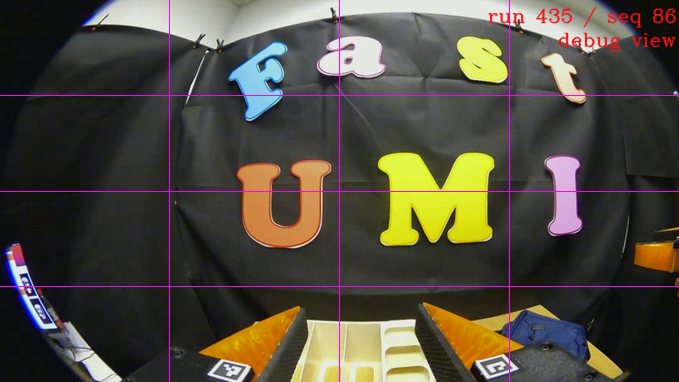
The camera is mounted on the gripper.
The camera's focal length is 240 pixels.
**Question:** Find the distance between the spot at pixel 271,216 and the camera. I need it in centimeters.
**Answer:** 64.3 cm

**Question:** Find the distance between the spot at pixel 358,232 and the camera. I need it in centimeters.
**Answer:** 61.6 cm

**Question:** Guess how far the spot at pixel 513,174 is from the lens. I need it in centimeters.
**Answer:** 55.0 cm

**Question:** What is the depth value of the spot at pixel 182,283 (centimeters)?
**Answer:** 65.6 cm

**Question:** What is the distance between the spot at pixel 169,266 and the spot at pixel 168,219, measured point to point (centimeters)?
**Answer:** 18.1 cm

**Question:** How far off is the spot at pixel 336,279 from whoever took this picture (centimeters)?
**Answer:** 61.8 cm

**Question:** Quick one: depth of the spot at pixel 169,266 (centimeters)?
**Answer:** 61.8 cm

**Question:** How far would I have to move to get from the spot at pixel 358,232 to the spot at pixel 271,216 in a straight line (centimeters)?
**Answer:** 24.7 cm

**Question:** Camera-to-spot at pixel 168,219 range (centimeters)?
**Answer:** 64.9 cm

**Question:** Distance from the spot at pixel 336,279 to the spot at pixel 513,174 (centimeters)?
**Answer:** 62.2 cm

